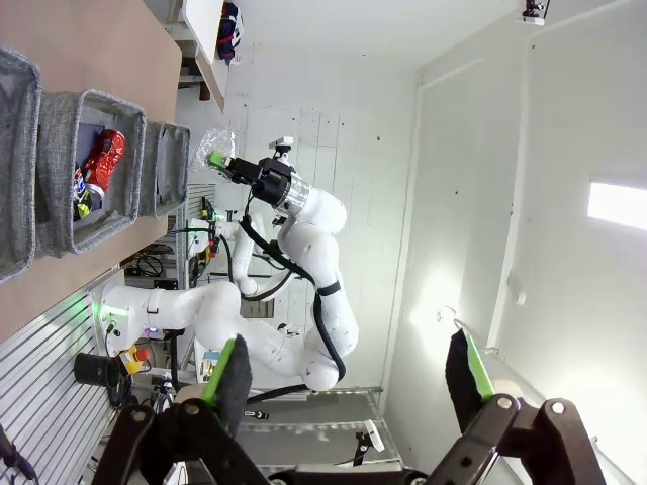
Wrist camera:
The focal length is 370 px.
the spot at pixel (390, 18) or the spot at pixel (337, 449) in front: The spot at pixel (390, 18).
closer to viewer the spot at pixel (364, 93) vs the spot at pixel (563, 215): The spot at pixel (563, 215).
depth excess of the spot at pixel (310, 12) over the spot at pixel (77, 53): 2.16m.
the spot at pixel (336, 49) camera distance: 3.40m.
